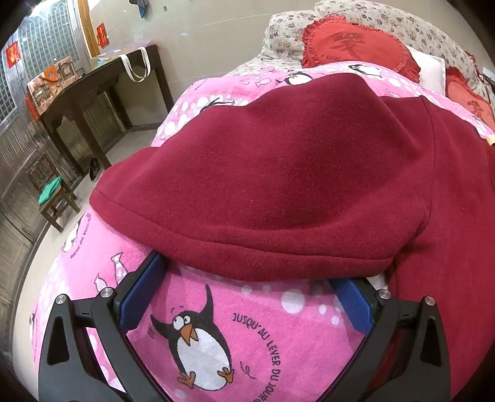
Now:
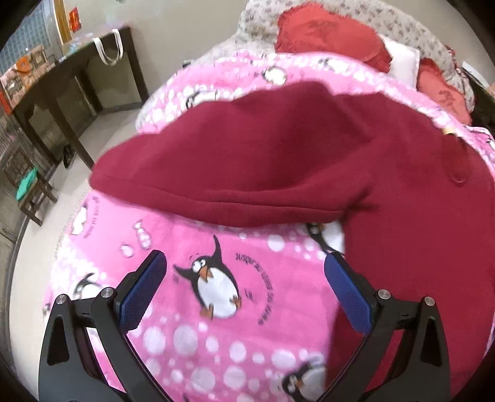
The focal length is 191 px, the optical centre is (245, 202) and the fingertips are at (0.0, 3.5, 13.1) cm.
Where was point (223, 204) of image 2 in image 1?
[220, 248]
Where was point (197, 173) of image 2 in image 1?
[192, 201]
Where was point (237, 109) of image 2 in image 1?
[250, 116]
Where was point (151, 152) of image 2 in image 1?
[145, 168]
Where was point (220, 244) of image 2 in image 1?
[213, 298]
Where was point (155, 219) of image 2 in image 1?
[136, 255]
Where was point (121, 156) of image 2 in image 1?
[121, 171]
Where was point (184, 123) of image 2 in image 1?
[187, 133]
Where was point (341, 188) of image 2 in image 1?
[387, 224]
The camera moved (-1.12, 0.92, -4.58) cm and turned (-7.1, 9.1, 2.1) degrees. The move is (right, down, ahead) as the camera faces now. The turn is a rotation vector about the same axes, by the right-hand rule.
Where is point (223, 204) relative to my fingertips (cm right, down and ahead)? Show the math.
Same point in image 1: (220, 248)
Lens distortion: small
With the camera's turn undone = (220, 248) rotated by (7.1, -9.1, -2.1) degrees = (190, 226)
Disparity in x = 190 - 223 = -33 px
Pixels from centre = 190 - 245 = -55 px
Depth = (focal length * move right - pixels from centre * move ahead) / disparity = (191 * (-1.12) - (-55) * (-4.58)) / (-33) = (-213.92 - 251.9) / (-33) = -465.82 / (-33) = 14.1 cm
Right of the camera = (x - centre x) * depth / focal length = (223 - 245) * 14.1 / 191 = -1.6 cm
Down from the camera = (y - centre y) * depth / focal length = (204 - 202) * 14.1 / 191 = 0.1 cm
Offset = (right, down, depth) - fingertips = (-1.6, 0.1, 14.1) - (0.0, 3.5, 13.1) = (-1.6, -3.4, 1.0) cm
Is that point where the fingertips would close? no
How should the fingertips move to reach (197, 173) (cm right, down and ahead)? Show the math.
Same point in image 1: (192, 201)
Lens distortion: small
With the camera's turn undone = (192, 201) rotated by (7.1, -9.1, -2.1) degrees = (156, 179)
Disparity in x = 156 - 197 = -41 px
Pixels from centre = 156 - 245 = -89 px
Depth = (focal length * move right - pixels from centre * move ahead) / disparity = (191 * (-1.12) - (-89) * (-4.58)) / (-41) = (-213.92 - 407.62) / (-41) = -621.54 / (-41) = 15.2 cm
Right of the camera = (x - centre x) * depth / focal length = (197 - 245) * 15.2 / 191 = -3.8 cm
Down from the camera = (y - centre y) * depth / focal length = (173 - 202) * 15.2 / 191 = -2.3 cm
Offset = (right, down, depth) - fingertips = (-3.8, -2.3, 15.2) - (0.0, 3.5, 13.1) = (-3.8, -5.8, 2.1) cm
Is that point where the fingertips would close? no
